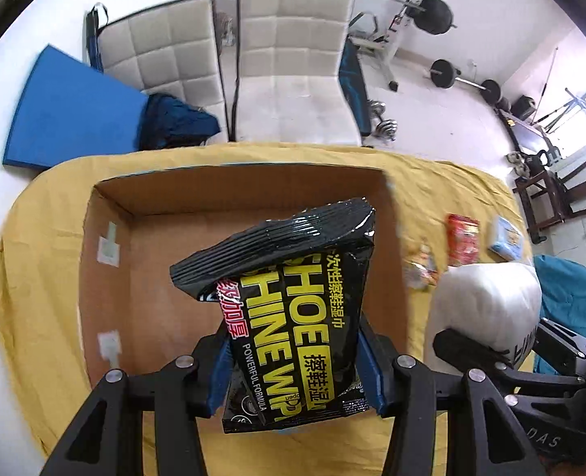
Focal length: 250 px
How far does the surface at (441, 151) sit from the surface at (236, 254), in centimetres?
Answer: 166.5 centimetres
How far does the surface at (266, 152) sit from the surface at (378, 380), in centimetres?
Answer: 34.9 centimetres
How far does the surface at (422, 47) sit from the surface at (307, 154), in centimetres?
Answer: 206.1 centimetres
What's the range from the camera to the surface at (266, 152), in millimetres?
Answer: 362 millimetres
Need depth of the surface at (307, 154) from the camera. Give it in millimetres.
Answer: 361 millimetres
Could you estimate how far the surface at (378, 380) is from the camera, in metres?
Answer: 0.067 metres
